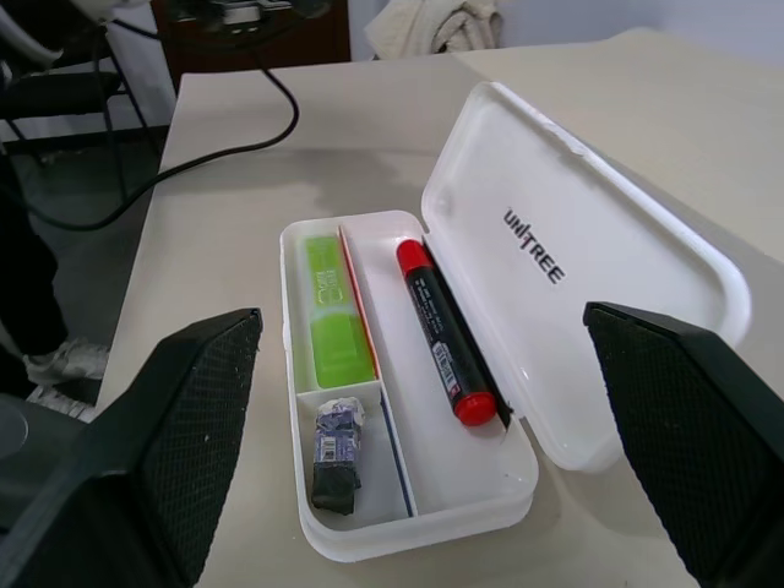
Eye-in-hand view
Please tell me the depth of the white pencil case as seen from the camera.
A: 0.578 m
B: 0.345 m
C: 0.206 m
D: 0.123 m

C

Please tell me the depth of the red marker @ (x=444, y=335) as seen from the camera.
A: 0.223 m
B: 0.347 m
C: 0.538 m

A

Please tell me the depth of the light-green marker @ (x=332, y=308) as seen from the camera.
A: 0.132 m
B: 0.239 m
C: 0.073 m

B

Teleop here, how wide is the red marker @ (x=444, y=335) so I can set the jaws?
A: 0.028 m
B: 0.049 m
C: 0.086 m
D: 0.016 m

D

